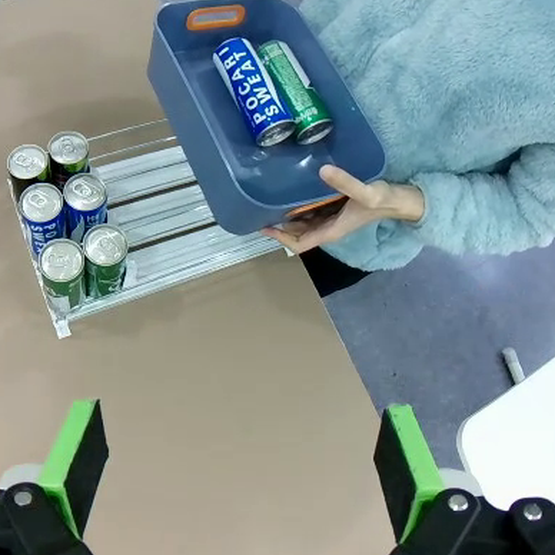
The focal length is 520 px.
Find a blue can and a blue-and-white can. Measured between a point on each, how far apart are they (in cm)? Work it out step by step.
Blue can: pixel (263, 109), depth ≈ 56.2 cm
Blue-and-white can: pixel (85, 190), depth ≈ 58.9 cm
Difference in the image plane ≈ 22.7 cm
Depth difference = 58.9 − 56.2 = 2.7 cm
Straight-line distance = √(difference in the image plane² + depth difference²) = √(22.7² + 2.7²) = 22.9 cm
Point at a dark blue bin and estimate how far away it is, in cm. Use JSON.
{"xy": [266, 186], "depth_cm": 58.5}
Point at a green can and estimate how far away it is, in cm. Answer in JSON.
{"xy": [311, 115], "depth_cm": 57.3}
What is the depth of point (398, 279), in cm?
190.5
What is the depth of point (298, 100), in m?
0.577
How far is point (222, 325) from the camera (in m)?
0.719
